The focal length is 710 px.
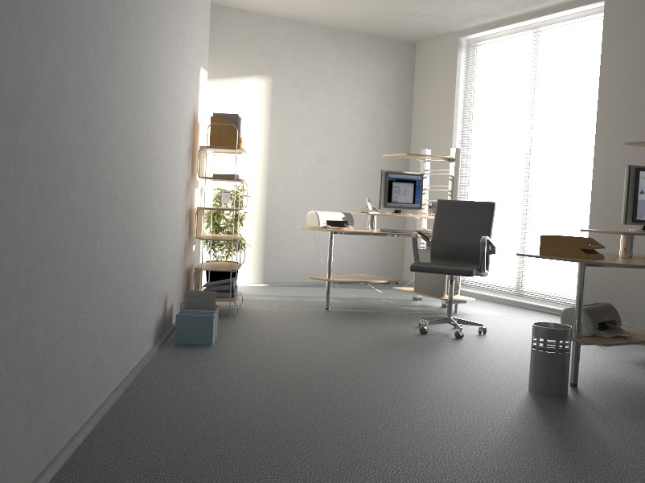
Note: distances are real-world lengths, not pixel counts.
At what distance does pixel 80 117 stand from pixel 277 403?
1615 millimetres

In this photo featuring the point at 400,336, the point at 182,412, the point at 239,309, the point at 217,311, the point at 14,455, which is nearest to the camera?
the point at 14,455

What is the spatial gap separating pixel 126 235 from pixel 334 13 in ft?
15.9

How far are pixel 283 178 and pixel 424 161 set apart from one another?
1680 mm

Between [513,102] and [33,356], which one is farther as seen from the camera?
[513,102]

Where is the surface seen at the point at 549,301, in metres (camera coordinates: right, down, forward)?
(2.24, 0.60, 7.01)

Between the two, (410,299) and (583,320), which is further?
(410,299)

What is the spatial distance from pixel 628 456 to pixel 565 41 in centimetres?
515

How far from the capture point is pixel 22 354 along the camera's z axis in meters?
2.19

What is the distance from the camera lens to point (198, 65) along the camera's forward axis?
5.98 metres

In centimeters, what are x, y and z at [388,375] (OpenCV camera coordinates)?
(38, 77, 411)

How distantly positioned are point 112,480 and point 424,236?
12.1ft

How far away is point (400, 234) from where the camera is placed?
20.5 ft

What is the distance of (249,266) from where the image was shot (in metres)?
7.94

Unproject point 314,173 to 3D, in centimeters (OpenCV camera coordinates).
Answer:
(-10, -78, 825)

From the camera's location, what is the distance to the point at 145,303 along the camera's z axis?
4.13 m

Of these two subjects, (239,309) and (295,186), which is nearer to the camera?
(239,309)

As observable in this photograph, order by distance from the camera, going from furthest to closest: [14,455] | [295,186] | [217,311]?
[295,186] → [217,311] → [14,455]

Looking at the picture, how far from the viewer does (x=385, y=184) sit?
22.4ft

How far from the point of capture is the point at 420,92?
8.76 m

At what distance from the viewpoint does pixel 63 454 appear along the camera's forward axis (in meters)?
2.60

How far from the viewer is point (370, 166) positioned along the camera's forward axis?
8636 mm

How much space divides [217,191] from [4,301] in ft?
18.7
